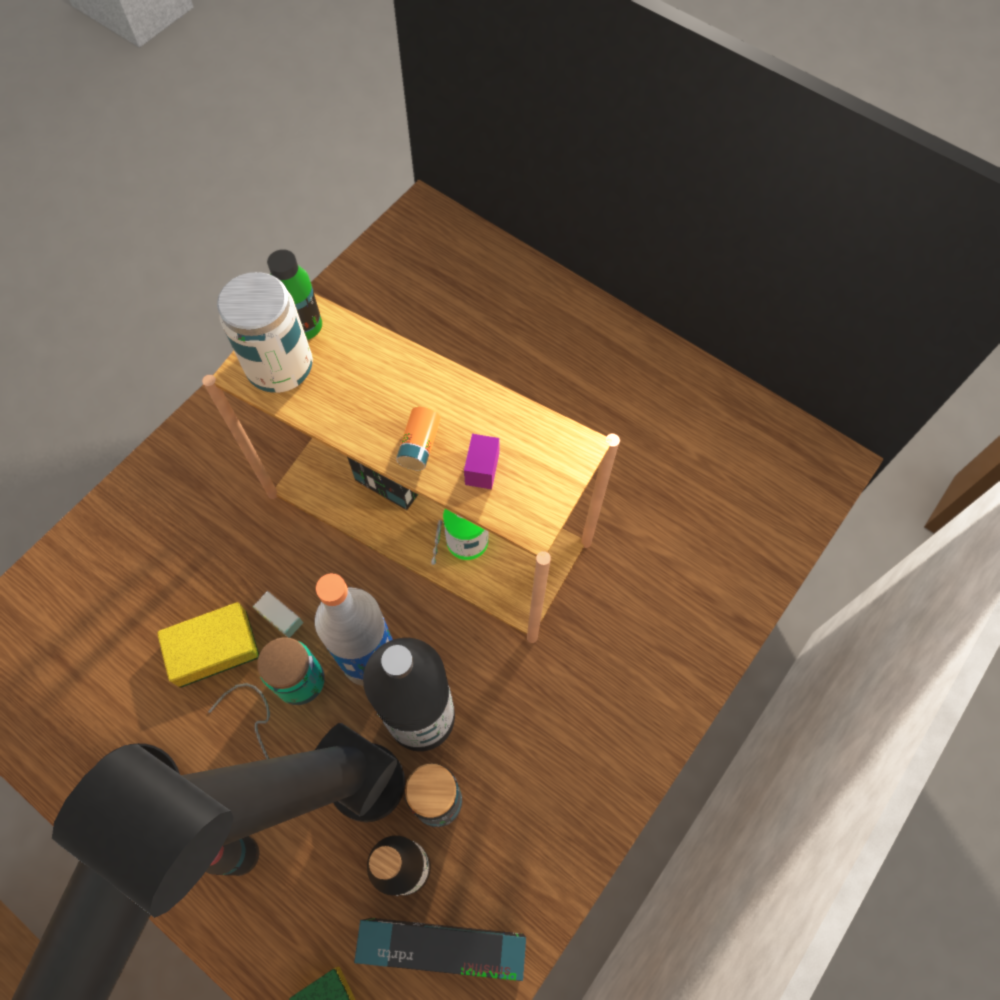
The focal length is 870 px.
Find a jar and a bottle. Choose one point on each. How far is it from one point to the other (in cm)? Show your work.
Jar: pixel (265, 331), depth ≈ 87.8 cm
Bottle: pixel (410, 693), depth ≈ 88.8 cm
Gap in the image plane ≈ 39.5 cm
Depth gap = 88.8 - 87.8 = 1.0 cm
Total distance = √(gap in the image plane² + depth gap²) = √(39.5² + 1.0²) = 39.5 cm
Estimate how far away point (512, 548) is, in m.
1.230
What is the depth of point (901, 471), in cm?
208.8
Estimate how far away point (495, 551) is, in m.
1.228
